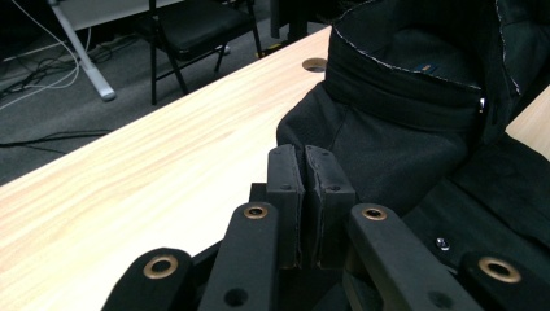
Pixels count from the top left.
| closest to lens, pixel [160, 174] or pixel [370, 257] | pixel [370, 257] |
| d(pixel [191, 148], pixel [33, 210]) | 174 mm |
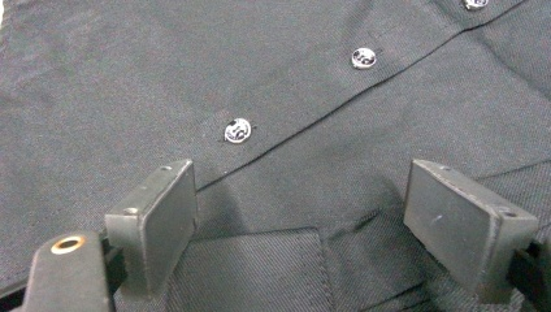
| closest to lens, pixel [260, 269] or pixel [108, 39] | pixel [260, 269] |
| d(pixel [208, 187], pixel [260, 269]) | 37 mm |
